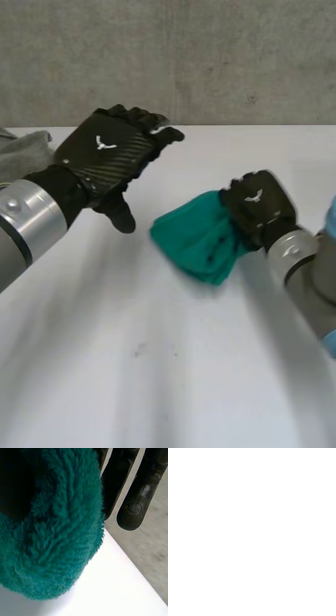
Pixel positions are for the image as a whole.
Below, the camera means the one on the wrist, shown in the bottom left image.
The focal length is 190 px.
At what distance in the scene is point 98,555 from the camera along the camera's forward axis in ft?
1.328

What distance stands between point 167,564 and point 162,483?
23.1 cm

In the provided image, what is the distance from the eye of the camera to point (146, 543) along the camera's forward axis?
581 mm

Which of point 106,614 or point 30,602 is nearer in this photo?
point 30,602

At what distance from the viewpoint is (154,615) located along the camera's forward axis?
1.373 feet

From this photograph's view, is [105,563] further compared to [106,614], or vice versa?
[105,563]

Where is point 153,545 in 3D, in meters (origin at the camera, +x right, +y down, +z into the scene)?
(0.200, 0.039, 0.572)

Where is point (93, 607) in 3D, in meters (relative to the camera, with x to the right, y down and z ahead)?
(0.012, 0.100, 0.258)

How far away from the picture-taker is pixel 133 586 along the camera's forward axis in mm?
441

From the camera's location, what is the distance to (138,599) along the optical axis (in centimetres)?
41.1

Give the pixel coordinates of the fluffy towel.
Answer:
[53,536]

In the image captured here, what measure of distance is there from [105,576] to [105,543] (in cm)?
15.1

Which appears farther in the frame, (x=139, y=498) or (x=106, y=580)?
(x=106, y=580)

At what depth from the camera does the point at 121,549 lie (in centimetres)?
61.0

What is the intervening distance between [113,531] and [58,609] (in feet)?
1.448

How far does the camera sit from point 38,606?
7.40 inches

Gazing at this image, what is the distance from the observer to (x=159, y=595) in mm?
563
